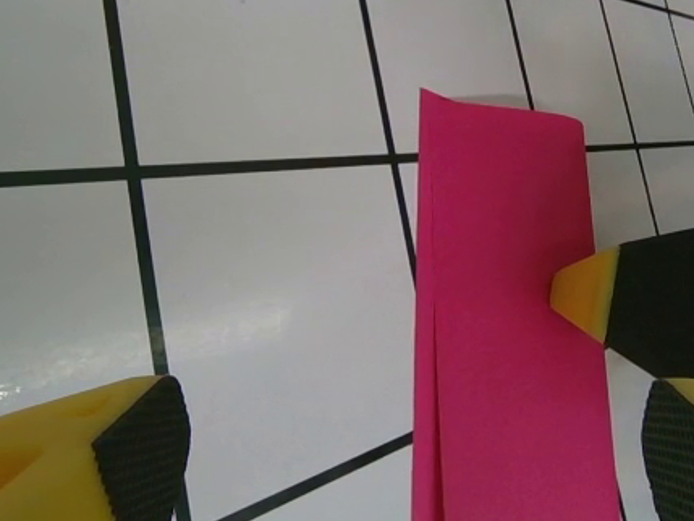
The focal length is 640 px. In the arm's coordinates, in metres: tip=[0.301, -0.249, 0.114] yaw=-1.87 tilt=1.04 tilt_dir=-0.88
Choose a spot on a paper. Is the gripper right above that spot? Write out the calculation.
Paper: pixel (515, 482)
Spot straight below the gripper: (138, 405)
Gap right in the image ≈ 0.152 m
Gap up in the image ≈ -0.028 m
Image right, in the arm's axes = (cos(yaw), sin(yaw)) = (cos(-1.87), sin(-1.87)) = (-0.295, -0.956)
Image up, in the arm's axes = (-sin(yaw), cos(yaw)) = (0.956, -0.295)
Move = gap right × image right + gap up × image up = 0.152 × (-0.295, -0.956) + (-0.028) × (0.956, -0.295) = (-0.072, -0.137) m
Target = tip + move = (0.301, -0.249) + (-0.072, -0.137) = (0.229, -0.386) m
Length of the move = √((-0.072)² + (-0.137)²) = 0.155 m
Lined up (within 0.02 m)? 0.155 ≥ 0.02, so no
